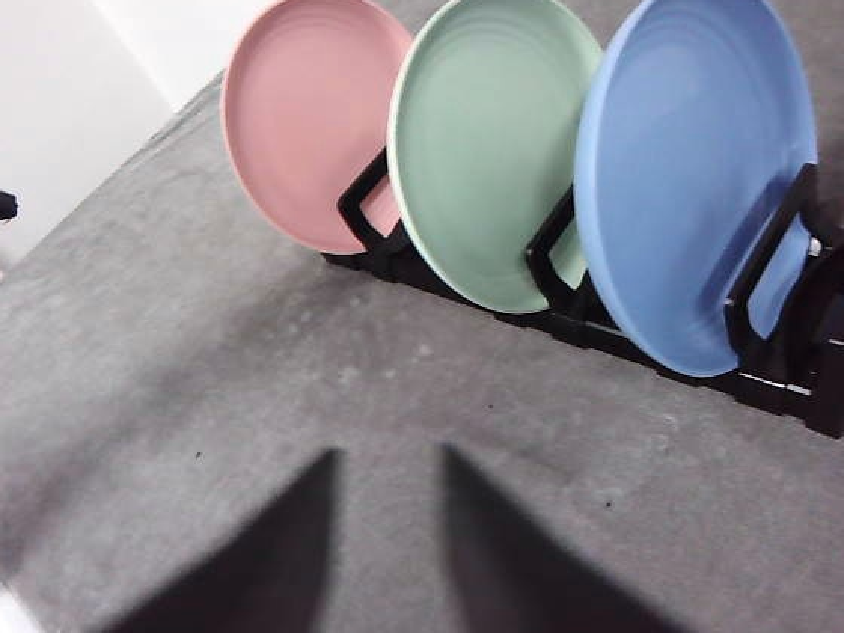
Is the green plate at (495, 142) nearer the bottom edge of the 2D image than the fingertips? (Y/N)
N
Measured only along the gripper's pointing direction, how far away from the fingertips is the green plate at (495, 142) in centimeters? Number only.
33.7
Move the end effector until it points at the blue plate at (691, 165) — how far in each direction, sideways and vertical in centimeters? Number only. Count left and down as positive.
-16.2, -1.0
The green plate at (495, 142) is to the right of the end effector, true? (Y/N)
Y
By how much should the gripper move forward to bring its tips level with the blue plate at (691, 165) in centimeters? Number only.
26.1
